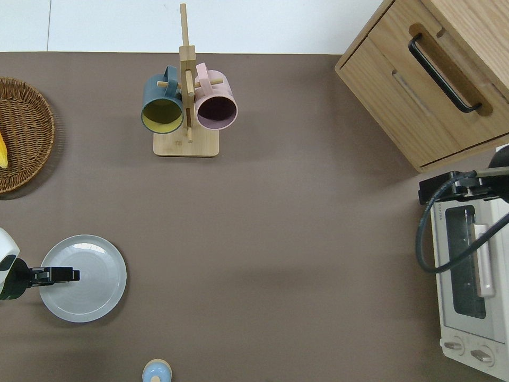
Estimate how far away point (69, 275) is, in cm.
69.8
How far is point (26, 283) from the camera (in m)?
0.65
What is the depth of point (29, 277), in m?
0.66
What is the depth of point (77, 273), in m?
0.74
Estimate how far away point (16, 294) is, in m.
0.64
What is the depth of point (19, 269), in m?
0.64
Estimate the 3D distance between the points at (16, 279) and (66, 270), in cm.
9.1
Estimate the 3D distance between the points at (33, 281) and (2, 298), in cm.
5.6
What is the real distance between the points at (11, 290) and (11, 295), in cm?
1.7
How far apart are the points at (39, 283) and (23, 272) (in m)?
0.05
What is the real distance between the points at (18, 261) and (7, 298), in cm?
6.4
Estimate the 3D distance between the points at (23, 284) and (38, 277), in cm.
2.8
